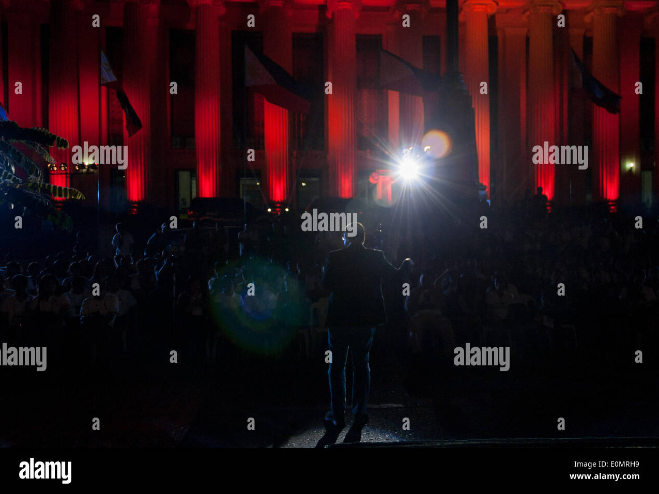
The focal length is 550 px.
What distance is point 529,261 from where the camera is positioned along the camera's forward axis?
12.8 m

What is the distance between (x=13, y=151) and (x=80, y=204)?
1835 centimetres

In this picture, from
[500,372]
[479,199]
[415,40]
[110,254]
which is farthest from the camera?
[415,40]

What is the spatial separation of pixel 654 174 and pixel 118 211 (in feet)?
89.0

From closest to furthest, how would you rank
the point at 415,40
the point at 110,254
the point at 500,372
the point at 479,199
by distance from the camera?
the point at 500,372 → the point at 479,199 → the point at 110,254 → the point at 415,40

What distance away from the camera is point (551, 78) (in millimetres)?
26067

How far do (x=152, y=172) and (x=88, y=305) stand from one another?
1777cm

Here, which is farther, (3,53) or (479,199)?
(3,53)

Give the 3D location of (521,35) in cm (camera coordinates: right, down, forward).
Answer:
(986, -1085, 2815)

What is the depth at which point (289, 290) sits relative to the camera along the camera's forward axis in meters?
9.12

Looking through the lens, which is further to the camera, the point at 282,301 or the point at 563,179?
the point at 563,179

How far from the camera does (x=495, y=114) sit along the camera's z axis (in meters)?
28.6

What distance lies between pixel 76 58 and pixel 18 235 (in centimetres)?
1207

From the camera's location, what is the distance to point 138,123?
18.7m

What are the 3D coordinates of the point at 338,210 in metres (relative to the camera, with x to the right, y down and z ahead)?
(0.35, -1.38, 20.38)

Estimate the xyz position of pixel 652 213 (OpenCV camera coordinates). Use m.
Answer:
(15.05, -1.58, 25.55)

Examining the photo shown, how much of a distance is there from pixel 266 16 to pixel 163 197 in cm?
989

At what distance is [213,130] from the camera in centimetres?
2508

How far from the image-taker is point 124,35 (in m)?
24.2

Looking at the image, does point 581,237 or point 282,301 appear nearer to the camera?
point 282,301

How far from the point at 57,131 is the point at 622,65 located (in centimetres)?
2797

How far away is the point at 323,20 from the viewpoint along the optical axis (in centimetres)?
2781

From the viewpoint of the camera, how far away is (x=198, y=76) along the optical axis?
25013mm
